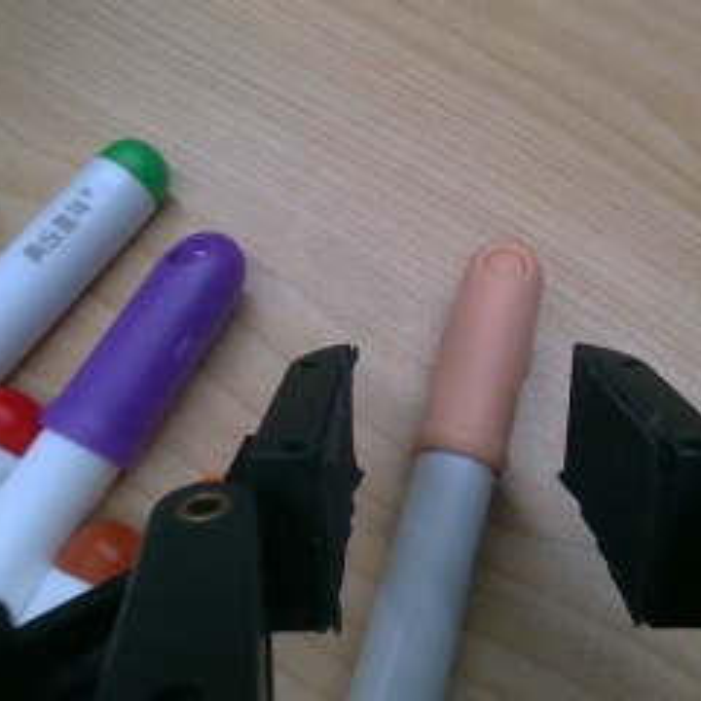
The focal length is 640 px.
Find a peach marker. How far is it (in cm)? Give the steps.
Pixel: (477, 439)
Endpoints: (416, 468), (493, 487)
Size in pixels = sqrt((493 - 416)^2 + (487 - 468)^2) = 79 px
Real size: about 1.4 cm
Depth = focal length * real size / size in pixels = 640 * 1.4 / 79 = 11.3 cm
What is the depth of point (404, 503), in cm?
11.0
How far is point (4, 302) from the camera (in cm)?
11.3
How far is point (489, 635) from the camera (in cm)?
11.2
